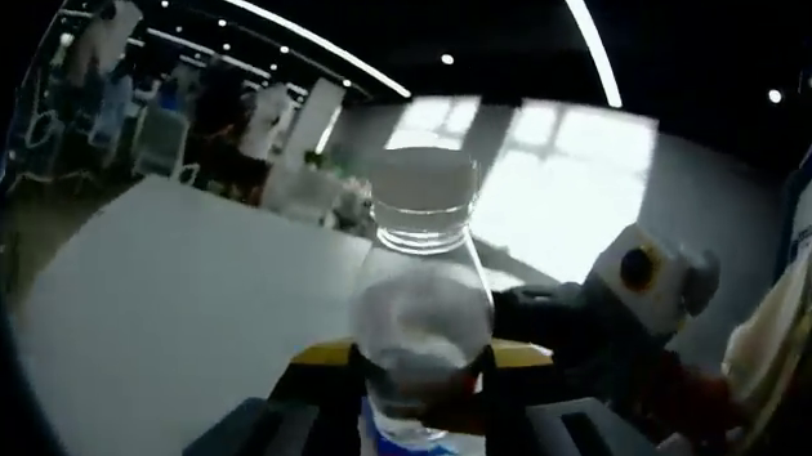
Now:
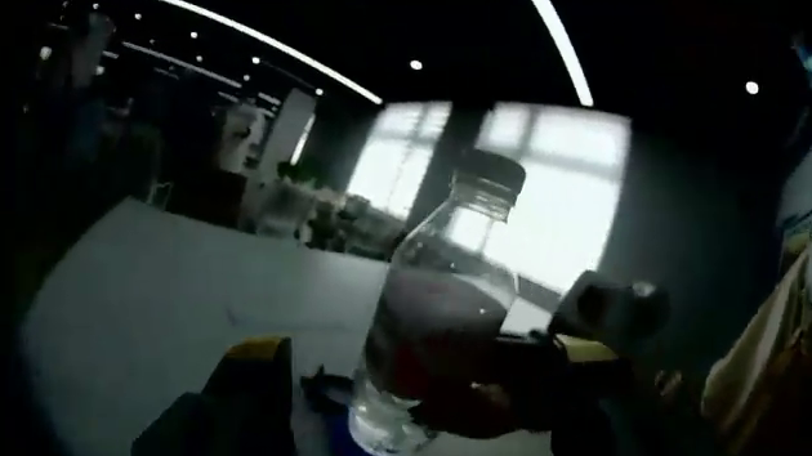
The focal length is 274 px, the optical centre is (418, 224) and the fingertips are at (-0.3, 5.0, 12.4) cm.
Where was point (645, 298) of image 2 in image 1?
[697, 267]
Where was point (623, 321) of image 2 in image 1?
[673, 286]
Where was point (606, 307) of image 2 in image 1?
[656, 270]
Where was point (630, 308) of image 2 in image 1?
[682, 274]
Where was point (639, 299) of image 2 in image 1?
[692, 267]
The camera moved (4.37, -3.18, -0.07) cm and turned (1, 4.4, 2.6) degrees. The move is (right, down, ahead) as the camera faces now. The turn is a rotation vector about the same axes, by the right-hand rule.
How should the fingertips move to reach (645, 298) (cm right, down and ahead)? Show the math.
Same point in image 1: (697, 267)
Lens distortion: too large to triangulate
Depth by eye: about 13.6 cm
Right of the camera: about 15.8 cm
Down from the camera: about 5.1 cm
From the fingertips = (right, down, depth) - fingertips = (15.8, 5.1, 13.6) - (-0.3, 5.0, 12.4) = (16.1, 0.1, 1.2) cm
If I closed now, would that point be between the fingertips? no
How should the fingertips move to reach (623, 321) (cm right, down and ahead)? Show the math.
Same point in image 1: (673, 286)
Lens distortion: too large to triangulate
Depth by eye: about 13.5 cm
Right of the camera: about 13.6 cm
Down from the camera: about 6.4 cm
From the fingertips = (right, down, depth) - fingertips = (13.6, 6.4, 13.5) - (-0.3, 5.0, 12.4) = (13.9, 1.4, 1.1) cm
If I closed now, would that point be between the fingertips? no
